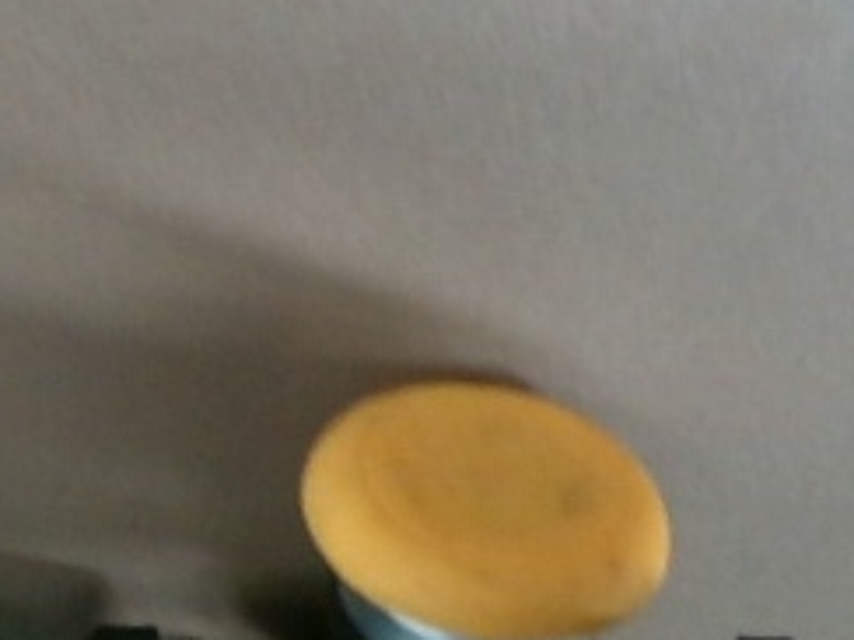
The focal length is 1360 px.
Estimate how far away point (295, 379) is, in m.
0.151
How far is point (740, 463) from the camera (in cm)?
17.7
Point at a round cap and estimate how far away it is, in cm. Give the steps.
Location: (477, 512)
Edges: (306, 512), (663, 512)
Apparent size = 663 - 306 = 357 px
Physical size: about 3.6 cm
Depth = focal length * physical size / apparent size = 1360 * 3.6 / 357 = 13.7 cm
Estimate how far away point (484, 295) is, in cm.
15.4
